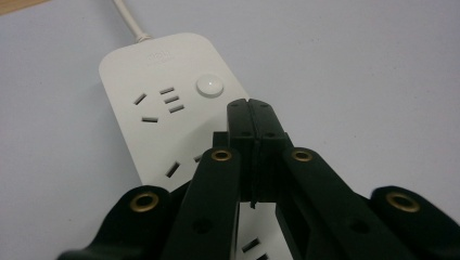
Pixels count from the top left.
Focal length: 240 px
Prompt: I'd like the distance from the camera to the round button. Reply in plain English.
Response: Maybe 5.0 inches.

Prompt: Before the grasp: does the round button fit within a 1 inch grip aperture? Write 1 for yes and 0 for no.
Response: 1

